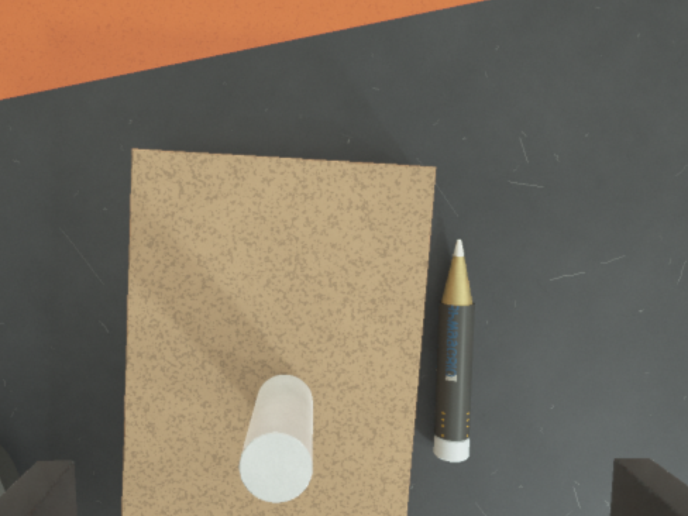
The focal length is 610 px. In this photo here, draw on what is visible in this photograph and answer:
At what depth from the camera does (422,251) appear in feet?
0.926

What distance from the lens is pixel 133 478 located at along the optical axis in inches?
11.28

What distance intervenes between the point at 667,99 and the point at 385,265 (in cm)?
18.4

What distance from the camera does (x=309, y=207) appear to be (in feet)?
0.910

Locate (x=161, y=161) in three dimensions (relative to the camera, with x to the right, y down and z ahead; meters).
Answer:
(-0.083, -0.044, 0.272)

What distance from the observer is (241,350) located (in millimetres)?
283

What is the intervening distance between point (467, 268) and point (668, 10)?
169 mm

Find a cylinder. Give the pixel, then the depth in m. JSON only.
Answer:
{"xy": [279, 440], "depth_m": 0.215}

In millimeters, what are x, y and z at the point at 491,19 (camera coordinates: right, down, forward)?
(77, -126, 326)

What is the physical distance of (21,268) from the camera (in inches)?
12.87

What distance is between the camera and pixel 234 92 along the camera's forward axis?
1.061ft

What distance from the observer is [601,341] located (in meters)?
0.348

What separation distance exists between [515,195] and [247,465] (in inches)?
8.15

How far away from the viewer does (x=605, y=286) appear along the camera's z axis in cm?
34.5

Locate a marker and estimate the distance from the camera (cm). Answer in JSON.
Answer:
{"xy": [454, 364], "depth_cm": 32.6}

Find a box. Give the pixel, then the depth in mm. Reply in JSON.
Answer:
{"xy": [246, 319], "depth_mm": 281}
